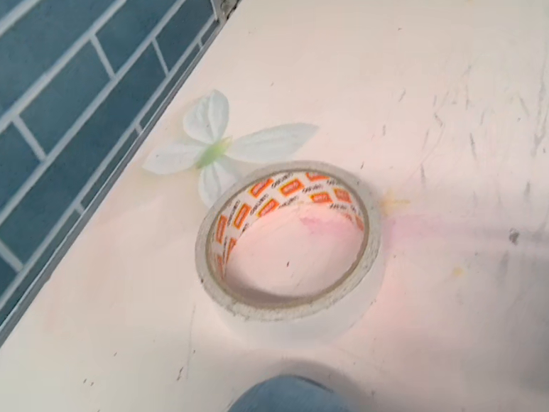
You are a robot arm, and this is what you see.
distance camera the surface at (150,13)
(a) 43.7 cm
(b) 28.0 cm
(a) 43.7 cm
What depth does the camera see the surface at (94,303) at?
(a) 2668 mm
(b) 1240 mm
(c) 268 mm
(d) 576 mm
(c) 268 mm
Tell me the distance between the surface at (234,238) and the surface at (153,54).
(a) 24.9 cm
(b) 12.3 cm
(a) 24.9 cm
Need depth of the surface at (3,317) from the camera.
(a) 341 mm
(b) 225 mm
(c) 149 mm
(a) 341 mm
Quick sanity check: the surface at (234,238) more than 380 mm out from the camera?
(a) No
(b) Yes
(a) No
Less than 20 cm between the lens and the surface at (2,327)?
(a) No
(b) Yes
(a) No
